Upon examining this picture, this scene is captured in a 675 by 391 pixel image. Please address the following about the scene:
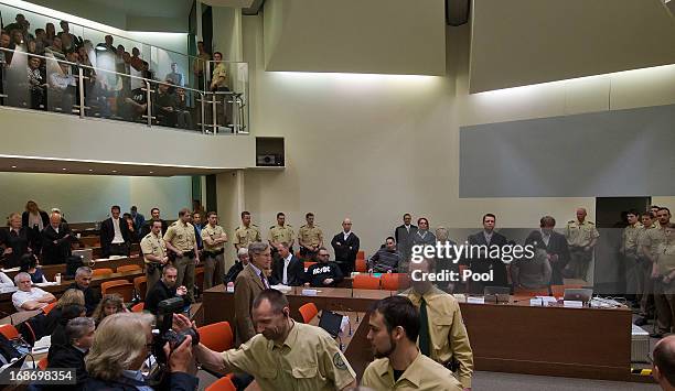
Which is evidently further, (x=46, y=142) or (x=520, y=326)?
(x=46, y=142)

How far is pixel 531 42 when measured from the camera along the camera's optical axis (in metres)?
7.67

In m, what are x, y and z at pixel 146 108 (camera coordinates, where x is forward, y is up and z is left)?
(8.14, 1.62, 3.56)

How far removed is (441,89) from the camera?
33.8ft

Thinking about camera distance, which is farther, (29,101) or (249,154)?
(249,154)

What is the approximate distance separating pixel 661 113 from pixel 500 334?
124 inches

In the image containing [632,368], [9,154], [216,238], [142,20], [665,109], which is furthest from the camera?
[142,20]

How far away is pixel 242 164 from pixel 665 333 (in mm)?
8226

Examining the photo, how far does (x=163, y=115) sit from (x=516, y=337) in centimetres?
721

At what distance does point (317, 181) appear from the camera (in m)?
10.7

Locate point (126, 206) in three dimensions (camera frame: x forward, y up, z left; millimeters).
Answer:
(13695, -346, 6620)

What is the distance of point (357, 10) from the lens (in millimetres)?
8539

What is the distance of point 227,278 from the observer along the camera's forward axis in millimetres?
6941

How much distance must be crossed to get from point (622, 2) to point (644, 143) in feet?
16.3

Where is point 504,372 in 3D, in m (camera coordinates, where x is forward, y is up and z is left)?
(5.02, -2.04, -1.92)

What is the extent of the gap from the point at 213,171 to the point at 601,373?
8645mm

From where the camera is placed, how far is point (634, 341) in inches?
187

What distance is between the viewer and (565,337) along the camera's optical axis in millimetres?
4844

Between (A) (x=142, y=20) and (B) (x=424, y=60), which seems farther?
(A) (x=142, y=20)

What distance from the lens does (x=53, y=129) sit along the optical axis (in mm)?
6582

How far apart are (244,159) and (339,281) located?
14.6 feet

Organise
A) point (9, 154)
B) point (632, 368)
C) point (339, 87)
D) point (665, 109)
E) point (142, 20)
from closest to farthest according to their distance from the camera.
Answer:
1. point (665, 109)
2. point (632, 368)
3. point (9, 154)
4. point (339, 87)
5. point (142, 20)

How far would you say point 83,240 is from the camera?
36.0 ft
